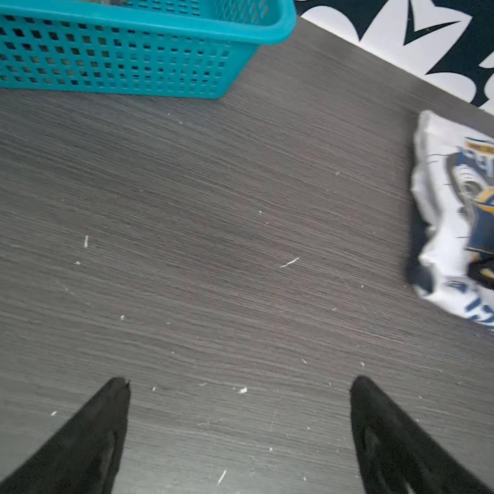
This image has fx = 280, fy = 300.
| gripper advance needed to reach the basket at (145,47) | 201 mm |
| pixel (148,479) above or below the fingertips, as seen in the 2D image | below |
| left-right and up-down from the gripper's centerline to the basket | 66 mm left; 117 mm up |
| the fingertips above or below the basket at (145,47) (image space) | below |
